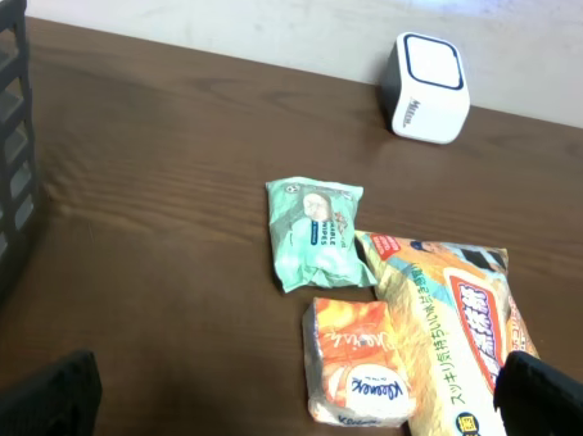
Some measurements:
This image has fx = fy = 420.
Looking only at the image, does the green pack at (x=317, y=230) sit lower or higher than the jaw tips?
Higher
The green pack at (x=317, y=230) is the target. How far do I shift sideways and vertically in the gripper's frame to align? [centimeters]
1.6 cm to the right; 6.2 cm down
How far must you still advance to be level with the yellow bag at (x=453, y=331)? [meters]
0.118 m
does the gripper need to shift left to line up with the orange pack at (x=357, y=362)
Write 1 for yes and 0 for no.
0
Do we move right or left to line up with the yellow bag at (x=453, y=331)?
Right
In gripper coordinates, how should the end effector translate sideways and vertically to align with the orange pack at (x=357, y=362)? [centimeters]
3.6 cm to the right; 10.0 cm down
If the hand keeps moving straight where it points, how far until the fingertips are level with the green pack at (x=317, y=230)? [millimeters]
200 mm
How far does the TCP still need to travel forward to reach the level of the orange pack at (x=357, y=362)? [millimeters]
108 mm
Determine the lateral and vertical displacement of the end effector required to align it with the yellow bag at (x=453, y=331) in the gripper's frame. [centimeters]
9.1 cm to the right; 8.6 cm down
